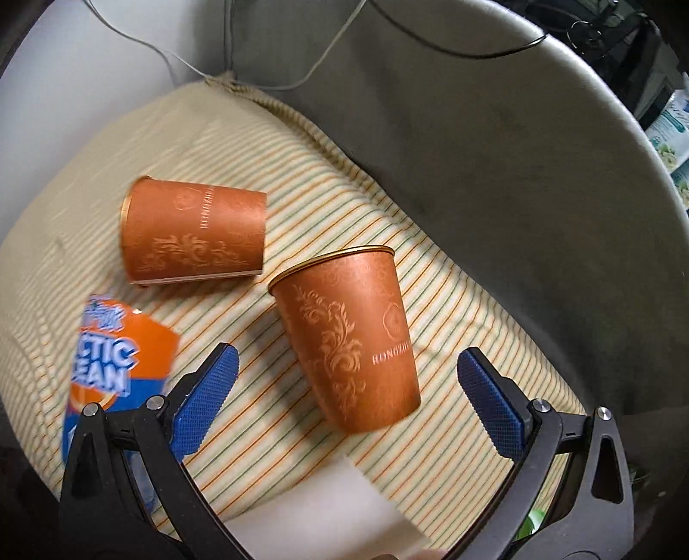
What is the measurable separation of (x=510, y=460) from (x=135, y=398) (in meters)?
0.263

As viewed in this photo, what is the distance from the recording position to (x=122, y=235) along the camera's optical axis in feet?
0.327

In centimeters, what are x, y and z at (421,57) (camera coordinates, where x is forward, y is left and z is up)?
(15.3, -6.0, 17.0)

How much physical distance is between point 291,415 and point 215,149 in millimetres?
236

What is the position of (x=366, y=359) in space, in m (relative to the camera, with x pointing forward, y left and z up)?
(0.110, -0.009, -0.037)

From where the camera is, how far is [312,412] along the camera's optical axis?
145 millimetres

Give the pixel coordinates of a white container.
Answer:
[327,513]

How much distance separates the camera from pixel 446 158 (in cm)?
20.8

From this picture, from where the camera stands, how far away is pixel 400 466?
138 millimetres

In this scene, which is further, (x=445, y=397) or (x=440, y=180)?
(x=440, y=180)

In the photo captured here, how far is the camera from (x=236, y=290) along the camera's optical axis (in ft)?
0.546

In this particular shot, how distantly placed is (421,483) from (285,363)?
0.127 metres

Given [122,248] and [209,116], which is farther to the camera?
[209,116]

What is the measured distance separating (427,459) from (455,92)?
0.271 m

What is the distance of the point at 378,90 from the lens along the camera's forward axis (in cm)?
19.8

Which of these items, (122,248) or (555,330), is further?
(555,330)

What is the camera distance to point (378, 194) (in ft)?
0.807

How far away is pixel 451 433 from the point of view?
0.153 m
